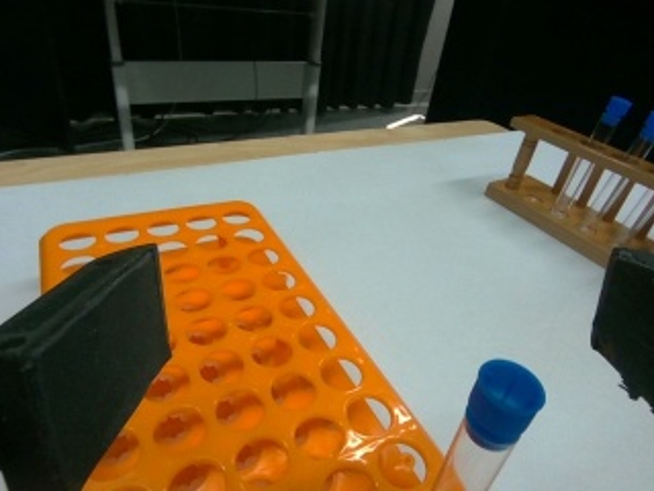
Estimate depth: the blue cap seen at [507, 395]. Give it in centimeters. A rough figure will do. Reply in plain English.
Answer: From the lens, the blue cap seen at [507, 395] is about 11 centimeters away.
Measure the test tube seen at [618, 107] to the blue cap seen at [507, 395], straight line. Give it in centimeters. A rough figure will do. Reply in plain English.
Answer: The segment joining the test tube seen at [618, 107] and the blue cap seen at [507, 395] has a length of 35 centimeters.
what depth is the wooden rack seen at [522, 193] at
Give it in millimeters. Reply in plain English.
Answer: The distance between the lens and the wooden rack seen at [522, 193] is 454 millimeters.
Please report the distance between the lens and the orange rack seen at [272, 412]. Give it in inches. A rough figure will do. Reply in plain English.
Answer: The orange rack seen at [272, 412] is at a depth of 7 inches.
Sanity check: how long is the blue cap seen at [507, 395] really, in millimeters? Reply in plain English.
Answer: A ruler laid along the blue cap seen at [507, 395] would read about 22 millimeters.
